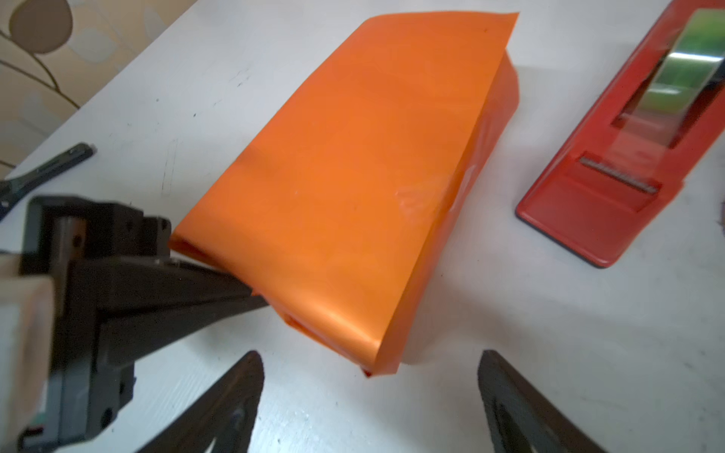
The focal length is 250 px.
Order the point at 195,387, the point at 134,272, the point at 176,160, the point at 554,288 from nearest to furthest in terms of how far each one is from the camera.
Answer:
the point at 134,272 → the point at 554,288 → the point at 195,387 → the point at 176,160

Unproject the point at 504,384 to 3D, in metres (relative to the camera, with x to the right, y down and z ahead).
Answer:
(0.039, 0.045, 0.073)

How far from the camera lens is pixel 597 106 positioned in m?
0.150

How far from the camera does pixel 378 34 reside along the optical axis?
0.623 ft

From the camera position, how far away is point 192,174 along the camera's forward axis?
0.291 m

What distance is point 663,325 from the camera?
0.139 meters

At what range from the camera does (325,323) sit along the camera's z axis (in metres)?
0.104

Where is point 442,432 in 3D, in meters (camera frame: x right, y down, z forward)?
(0.040, 0.111, 0.141)

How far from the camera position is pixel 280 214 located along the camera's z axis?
13.3cm

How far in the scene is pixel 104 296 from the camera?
115 mm

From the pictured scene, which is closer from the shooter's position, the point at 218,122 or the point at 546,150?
the point at 546,150

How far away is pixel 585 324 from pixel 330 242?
0.504ft

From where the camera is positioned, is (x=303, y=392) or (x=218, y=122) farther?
(x=218, y=122)

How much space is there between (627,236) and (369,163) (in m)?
0.138

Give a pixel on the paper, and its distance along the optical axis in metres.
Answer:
(344,184), 0.133 metres

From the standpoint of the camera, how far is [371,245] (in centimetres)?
11.4

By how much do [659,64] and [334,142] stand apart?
18.3cm

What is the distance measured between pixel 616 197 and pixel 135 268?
0.775ft
